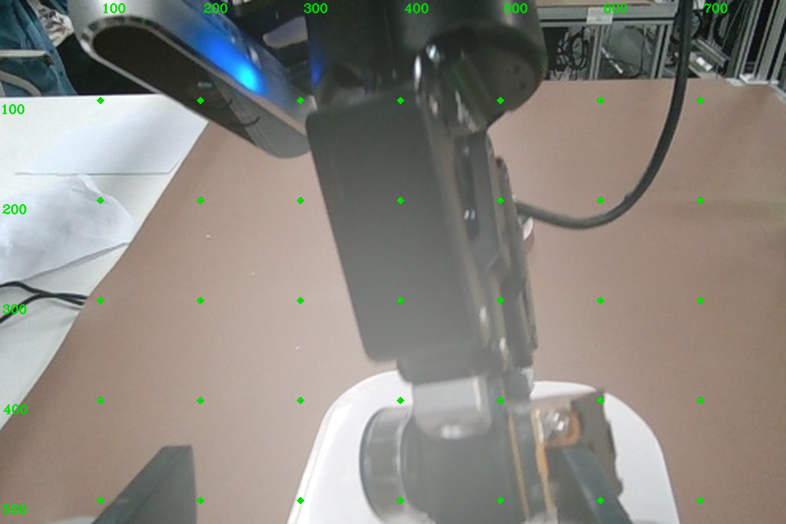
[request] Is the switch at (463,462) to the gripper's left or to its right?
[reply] right
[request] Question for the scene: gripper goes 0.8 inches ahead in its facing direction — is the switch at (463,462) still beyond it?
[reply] yes
